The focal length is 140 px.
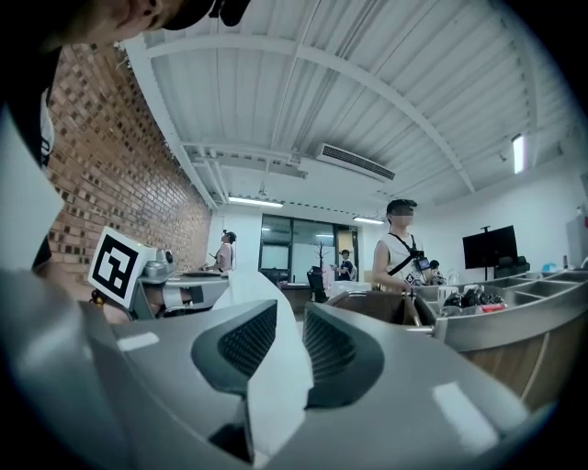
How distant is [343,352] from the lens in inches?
2.29

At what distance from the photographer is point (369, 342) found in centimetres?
5.0

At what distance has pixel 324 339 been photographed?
0.075 metres

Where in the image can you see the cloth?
(273, 367)

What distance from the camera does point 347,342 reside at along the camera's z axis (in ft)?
0.189
